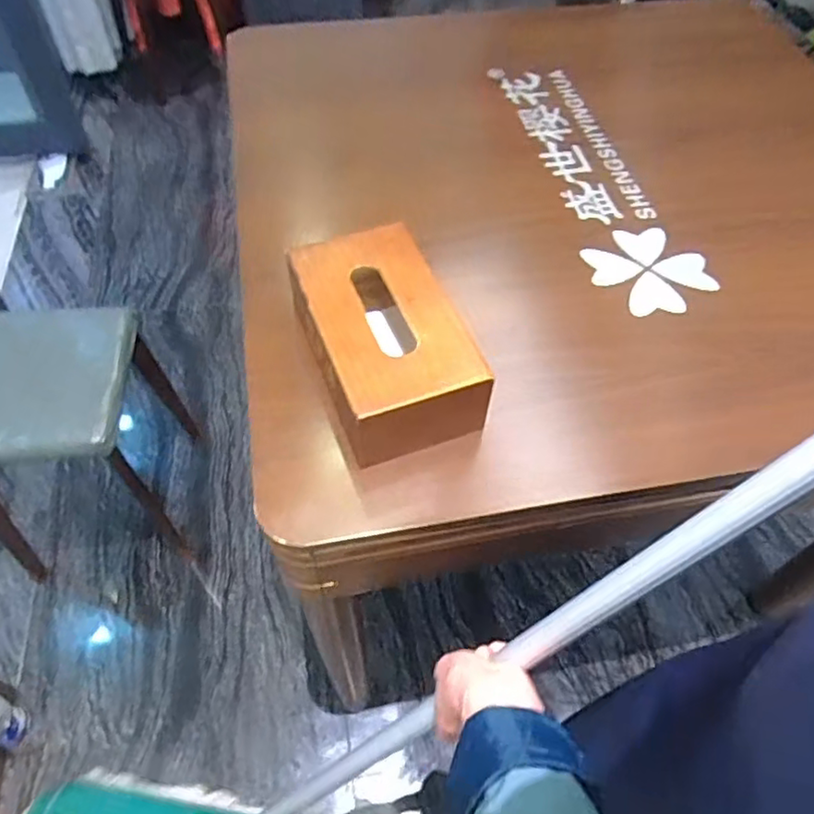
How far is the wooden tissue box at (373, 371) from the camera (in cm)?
61.4
